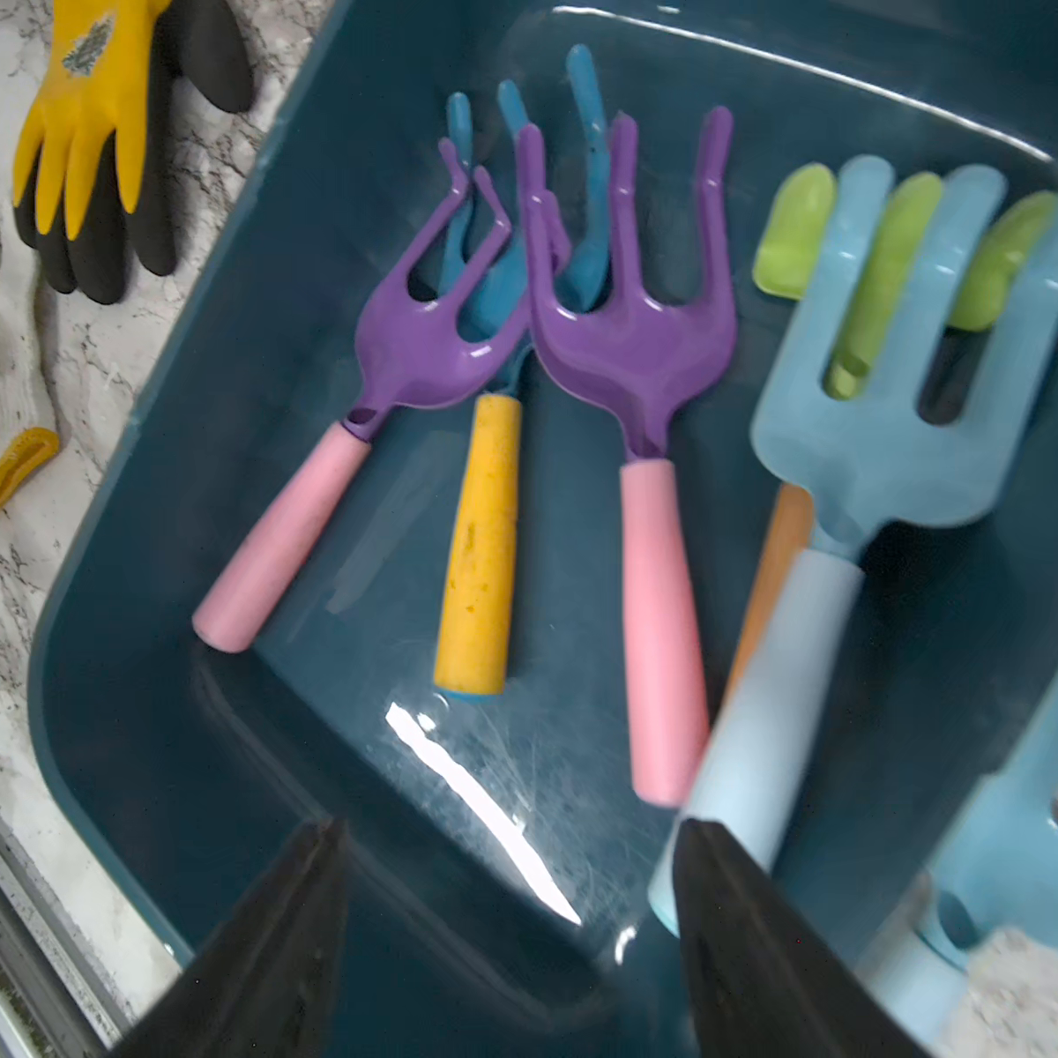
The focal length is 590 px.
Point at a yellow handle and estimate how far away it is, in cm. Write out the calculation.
Location: (486, 519)
Edge pixels: (468, 693), (495, 394)
Span in pixels = sqrt((495 - 468)**2 + (693 - 394)**2) = 300 px
True span ~ 10.0 cm
Depth = focal length * true span / span in pixels = 590 * 10.0 / 300 = 19.7 cm
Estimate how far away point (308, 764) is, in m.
0.25
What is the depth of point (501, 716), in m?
0.23
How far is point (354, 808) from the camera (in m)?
0.24
